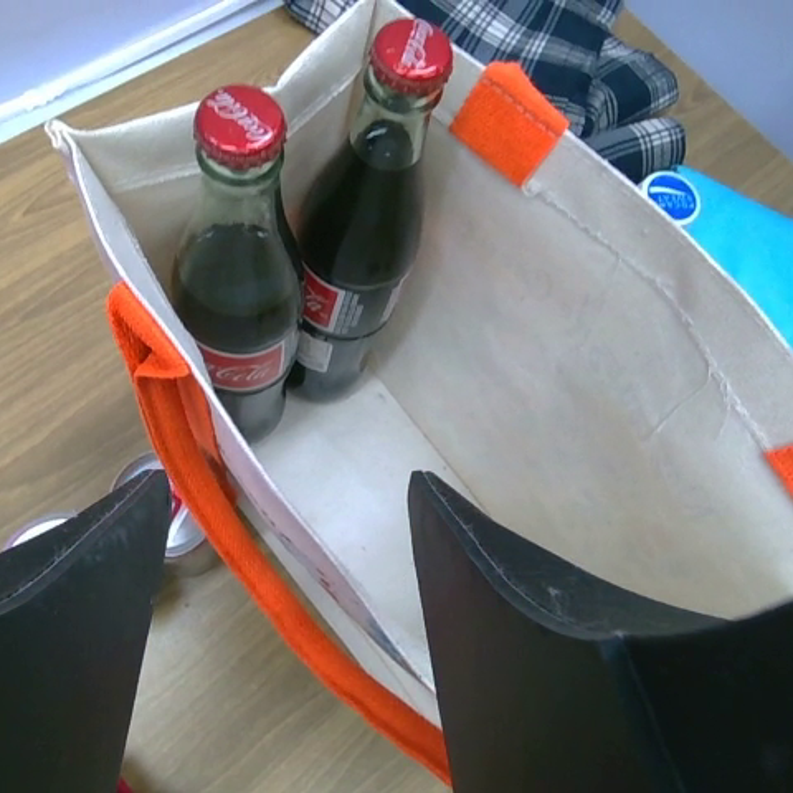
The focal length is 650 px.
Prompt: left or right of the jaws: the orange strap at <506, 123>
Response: Right

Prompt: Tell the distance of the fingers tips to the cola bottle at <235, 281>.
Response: 12.5 cm

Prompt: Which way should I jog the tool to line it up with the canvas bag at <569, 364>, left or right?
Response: Right

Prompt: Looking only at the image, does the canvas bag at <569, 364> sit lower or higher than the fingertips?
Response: Higher

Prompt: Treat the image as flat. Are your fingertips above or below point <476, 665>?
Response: Above

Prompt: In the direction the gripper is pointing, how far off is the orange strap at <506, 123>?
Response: 15.9 cm

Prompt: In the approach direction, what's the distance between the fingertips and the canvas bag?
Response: 13.7 cm

